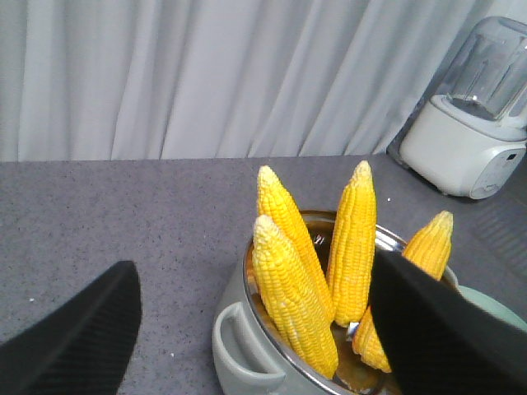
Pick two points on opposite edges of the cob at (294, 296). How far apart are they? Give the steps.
True size: about 4.4 cm
Opposite edges: (266, 310), (313, 288)
Apparent size = sqrt((313 - 266)^2 + (310 - 288)^2) = 52 px
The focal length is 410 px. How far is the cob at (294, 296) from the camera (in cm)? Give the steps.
Distance from the camera = focal length * true size / apparent size = 410 * 4.4 / 52 = 34.7 cm
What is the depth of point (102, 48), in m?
0.582
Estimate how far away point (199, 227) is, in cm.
61.2
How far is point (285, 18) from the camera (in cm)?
68.0
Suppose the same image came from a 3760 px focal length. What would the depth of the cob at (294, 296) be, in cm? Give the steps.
Distance from the camera = focal length * true size / apparent size = 3760 * 4.4 / 52 = 318.2 cm
